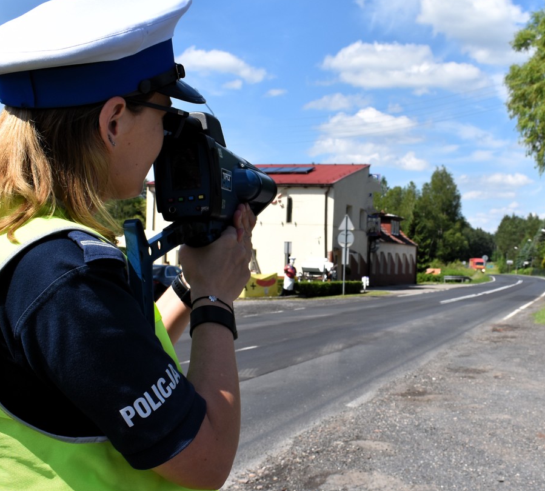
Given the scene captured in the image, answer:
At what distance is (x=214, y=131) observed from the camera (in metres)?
1.47

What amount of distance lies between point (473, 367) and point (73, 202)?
9174 mm

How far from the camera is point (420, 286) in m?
51.3

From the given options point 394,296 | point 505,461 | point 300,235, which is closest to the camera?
point 505,461

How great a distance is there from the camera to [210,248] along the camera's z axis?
1.37 meters

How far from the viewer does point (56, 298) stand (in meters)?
0.95

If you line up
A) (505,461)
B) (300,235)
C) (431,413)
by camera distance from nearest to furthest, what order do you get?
(505,461), (431,413), (300,235)

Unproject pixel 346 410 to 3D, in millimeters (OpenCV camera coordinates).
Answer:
(757, 1687, 6671)

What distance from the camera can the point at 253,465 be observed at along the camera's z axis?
192 inches

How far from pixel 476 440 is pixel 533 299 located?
2917 cm

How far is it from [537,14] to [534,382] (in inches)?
828

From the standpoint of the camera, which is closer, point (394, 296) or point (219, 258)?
point (219, 258)

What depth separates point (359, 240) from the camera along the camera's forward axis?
4602 centimetres

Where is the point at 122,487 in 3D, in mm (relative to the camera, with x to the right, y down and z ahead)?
(-240, 386, 1025)

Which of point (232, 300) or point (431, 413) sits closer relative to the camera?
point (232, 300)

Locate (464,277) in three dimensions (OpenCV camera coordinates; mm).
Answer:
(20802, 3545, 71510)

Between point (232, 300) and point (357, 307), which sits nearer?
point (232, 300)

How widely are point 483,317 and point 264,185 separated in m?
19.7

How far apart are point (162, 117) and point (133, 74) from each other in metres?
0.12

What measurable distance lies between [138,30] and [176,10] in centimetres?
10

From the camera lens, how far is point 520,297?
33.9 metres

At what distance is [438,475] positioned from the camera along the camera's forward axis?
4.46m

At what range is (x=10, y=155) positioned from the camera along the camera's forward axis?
1.13 metres
